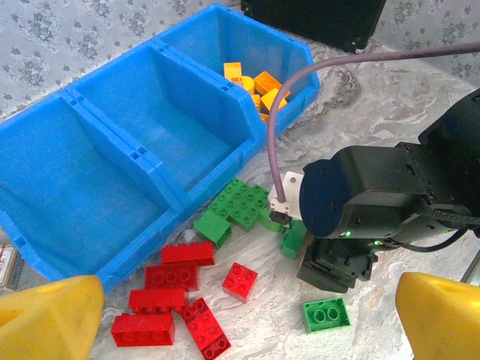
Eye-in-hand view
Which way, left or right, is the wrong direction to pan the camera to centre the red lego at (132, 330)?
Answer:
Right.
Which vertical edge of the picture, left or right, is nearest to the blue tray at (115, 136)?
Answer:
Left.
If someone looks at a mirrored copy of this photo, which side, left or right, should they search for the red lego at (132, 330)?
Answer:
Right.
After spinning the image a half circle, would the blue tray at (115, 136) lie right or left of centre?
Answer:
Right.
